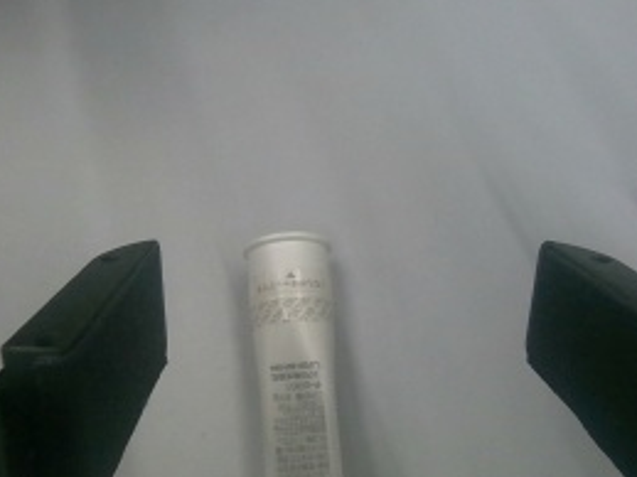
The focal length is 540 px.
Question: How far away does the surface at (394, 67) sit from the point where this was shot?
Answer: 8 in

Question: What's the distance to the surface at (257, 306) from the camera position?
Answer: 6 in

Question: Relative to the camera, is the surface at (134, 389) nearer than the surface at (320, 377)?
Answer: Yes

